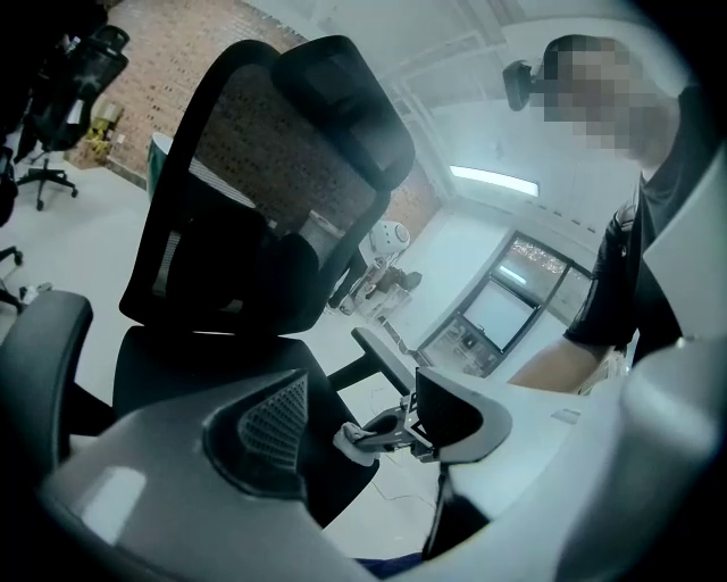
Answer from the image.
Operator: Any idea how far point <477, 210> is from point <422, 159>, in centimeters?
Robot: approx. 126 centimetres
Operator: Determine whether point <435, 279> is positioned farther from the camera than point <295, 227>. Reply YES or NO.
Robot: YES
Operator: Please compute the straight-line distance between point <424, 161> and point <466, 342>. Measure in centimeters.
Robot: approx. 291 centimetres
